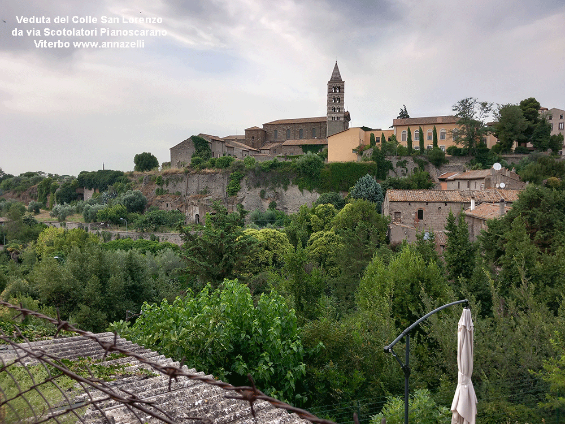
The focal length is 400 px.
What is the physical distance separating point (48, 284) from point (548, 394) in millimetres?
16108

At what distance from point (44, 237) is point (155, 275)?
19115 millimetres

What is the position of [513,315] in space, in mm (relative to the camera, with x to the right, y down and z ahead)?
(7790, 3480, 13461)

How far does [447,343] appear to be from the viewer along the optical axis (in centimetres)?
1005

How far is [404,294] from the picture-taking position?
14578 mm

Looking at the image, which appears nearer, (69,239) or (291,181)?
(69,239)

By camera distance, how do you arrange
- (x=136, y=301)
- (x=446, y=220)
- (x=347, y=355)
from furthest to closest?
(x=446, y=220), (x=136, y=301), (x=347, y=355)

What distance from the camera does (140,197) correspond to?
46.1 meters

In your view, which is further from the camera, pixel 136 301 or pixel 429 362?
pixel 136 301

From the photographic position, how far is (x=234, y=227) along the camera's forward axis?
18156 millimetres

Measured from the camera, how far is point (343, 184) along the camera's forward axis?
42.0 m

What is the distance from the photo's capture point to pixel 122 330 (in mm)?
8750

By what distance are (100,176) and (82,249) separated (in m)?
41.1

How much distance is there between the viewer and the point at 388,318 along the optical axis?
476 inches

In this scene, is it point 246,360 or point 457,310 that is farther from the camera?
point 457,310

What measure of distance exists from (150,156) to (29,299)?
4305cm

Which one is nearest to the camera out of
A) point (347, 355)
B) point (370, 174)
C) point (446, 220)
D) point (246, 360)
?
point (246, 360)

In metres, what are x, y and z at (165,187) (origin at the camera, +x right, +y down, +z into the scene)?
(-13.95, -2.94, 47.69)

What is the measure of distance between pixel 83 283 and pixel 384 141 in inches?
1493

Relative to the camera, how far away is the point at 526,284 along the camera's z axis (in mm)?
13930

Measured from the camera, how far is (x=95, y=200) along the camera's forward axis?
51156 millimetres

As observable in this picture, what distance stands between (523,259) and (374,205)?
52.5 ft

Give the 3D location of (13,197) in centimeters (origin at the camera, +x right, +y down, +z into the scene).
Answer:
(-4631, -248, 6875)
